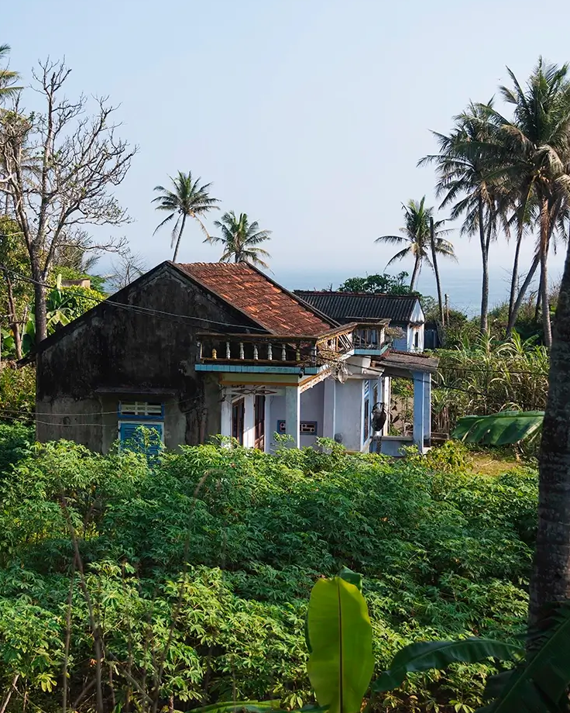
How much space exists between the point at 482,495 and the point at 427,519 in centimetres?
144

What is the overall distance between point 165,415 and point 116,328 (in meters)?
2.05

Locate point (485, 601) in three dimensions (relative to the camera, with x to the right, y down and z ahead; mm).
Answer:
(1933, 2350, 8490)

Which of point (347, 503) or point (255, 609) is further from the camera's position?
point (347, 503)

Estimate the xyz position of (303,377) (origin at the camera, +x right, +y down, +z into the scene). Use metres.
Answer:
(0.35, 0.40, 17.10)

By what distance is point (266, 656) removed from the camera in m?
7.22

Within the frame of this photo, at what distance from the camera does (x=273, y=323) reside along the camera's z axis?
18836mm

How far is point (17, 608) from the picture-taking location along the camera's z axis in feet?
25.6

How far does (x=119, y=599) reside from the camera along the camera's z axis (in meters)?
7.50

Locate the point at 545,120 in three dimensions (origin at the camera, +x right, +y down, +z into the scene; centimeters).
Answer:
(1003, -907, 3378)

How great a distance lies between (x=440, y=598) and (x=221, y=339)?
9434 mm

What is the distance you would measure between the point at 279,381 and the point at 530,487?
6250 mm

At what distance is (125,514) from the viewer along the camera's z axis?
33.1 feet

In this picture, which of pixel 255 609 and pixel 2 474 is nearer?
pixel 255 609

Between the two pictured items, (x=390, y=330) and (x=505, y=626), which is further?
(x=390, y=330)

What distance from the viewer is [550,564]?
520cm

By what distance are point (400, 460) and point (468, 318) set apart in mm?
41432

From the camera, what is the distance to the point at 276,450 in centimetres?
1383

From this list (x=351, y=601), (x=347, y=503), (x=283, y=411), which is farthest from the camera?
(x=283, y=411)

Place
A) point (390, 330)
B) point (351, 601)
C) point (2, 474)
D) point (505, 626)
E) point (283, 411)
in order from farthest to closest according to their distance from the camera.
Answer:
point (390, 330) > point (283, 411) > point (2, 474) > point (505, 626) > point (351, 601)

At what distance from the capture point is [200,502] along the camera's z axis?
10456 mm

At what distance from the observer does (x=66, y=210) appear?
26.3 m

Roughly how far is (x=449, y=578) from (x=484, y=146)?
29.2 m
